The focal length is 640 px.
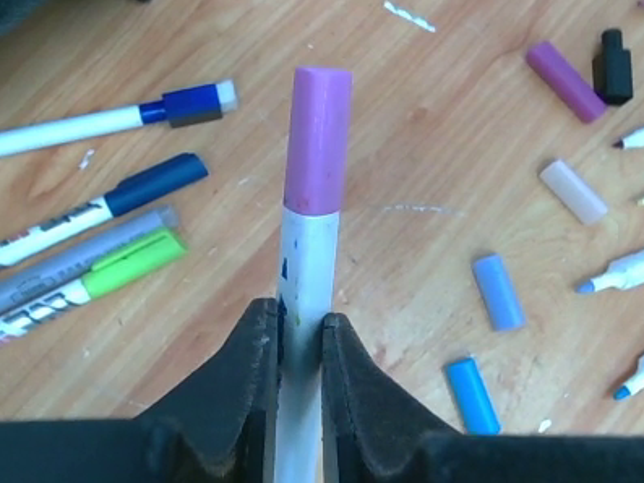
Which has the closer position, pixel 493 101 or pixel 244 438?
pixel 244 438

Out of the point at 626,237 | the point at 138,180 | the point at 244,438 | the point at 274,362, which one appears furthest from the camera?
the point at 626,237

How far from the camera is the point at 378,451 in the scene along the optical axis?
0.070 m

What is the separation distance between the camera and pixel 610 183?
282mm

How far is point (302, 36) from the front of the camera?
0.930 ft

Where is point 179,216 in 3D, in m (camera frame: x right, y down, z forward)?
(-0.059, -0.010, 0.262)

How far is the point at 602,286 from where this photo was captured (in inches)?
10.46

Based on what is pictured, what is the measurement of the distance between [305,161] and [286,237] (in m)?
0.018

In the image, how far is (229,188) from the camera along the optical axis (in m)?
0.266

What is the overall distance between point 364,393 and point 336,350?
0.022 m

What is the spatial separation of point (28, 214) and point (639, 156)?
266 mm

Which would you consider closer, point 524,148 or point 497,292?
point 497,292

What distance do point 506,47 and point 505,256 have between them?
97mm

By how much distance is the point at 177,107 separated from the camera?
0.849 feet

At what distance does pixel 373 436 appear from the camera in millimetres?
76

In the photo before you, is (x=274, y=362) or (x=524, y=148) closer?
(x=274, y=362)

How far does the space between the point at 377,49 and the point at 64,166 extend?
145mm

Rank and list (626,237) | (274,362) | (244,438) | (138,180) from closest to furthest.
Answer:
1. (244,438)
2. (274,362)
3. (138,180)
4. (626,237)

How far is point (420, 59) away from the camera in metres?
0.286

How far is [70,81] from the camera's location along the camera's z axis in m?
0.269

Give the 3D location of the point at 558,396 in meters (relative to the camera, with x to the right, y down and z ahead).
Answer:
(0.097, 0.064, 0.261)

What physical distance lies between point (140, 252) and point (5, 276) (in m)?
0.054

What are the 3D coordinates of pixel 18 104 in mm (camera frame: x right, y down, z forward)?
(-129, -58, 265)
